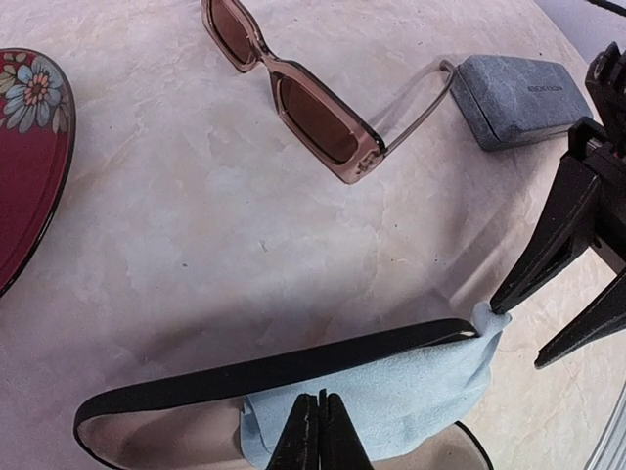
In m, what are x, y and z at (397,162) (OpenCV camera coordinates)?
(0.048, -0.042, 0.192)

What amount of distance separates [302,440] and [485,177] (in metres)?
0.20

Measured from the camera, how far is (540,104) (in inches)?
8.06

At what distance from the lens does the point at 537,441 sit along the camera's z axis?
170mm

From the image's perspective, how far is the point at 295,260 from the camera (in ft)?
0.53

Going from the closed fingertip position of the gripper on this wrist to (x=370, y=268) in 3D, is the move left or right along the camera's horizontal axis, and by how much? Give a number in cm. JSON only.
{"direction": "right", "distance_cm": 2.7}

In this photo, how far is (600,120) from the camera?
31.1cm

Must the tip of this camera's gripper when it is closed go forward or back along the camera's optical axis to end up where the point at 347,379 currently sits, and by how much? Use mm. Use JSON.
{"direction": "forward", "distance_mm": 19}

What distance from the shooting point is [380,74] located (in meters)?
0.21

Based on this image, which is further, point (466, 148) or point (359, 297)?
point (466, 148)

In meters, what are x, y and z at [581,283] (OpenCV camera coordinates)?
(0.214, 0.038, 0.218)

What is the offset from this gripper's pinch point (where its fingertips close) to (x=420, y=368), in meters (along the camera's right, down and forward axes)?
(0.039, -0.001, 0.026)

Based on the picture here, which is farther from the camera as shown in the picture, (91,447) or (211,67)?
(211,67)

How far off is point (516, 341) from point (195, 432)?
7.40 inches

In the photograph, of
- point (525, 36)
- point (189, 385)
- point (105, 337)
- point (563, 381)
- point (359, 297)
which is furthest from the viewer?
point (525, 36)

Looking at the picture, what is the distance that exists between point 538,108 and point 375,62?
124 mm

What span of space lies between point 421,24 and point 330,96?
0.18 metres

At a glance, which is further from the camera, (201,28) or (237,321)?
(201,28)

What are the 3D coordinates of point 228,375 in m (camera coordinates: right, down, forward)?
(-0.026, 0.042, 0.097)

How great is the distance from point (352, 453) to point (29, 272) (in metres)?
0.15

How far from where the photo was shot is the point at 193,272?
0.479ft

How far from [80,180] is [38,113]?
0.05 metres

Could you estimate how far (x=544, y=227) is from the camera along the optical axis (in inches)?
5.00

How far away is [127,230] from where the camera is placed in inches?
5.59

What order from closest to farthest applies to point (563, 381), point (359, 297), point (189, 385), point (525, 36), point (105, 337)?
point (189, 385) → point (105, 337) → point (359, 297) → point (563, 381) → point (525, 36)

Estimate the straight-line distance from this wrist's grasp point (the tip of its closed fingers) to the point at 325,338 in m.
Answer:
0.06

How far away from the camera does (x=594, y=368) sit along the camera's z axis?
202 mm
